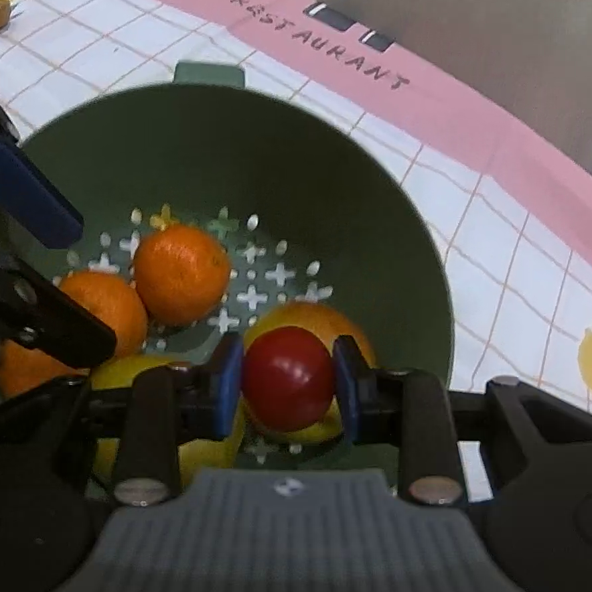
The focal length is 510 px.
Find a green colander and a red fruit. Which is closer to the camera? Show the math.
Green colander: at (310, 219), depth ≈ 25.5 cm
Red fruit: at (288, 370), depth ≈ 13.3 cm
Comparison: 13.3 < 25.5
Closer: red fruit
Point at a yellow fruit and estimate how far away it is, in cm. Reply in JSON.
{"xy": [224, 455], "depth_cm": 16.4}
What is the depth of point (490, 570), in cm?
3.9
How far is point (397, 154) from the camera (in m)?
0.342
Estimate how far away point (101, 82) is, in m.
0.310
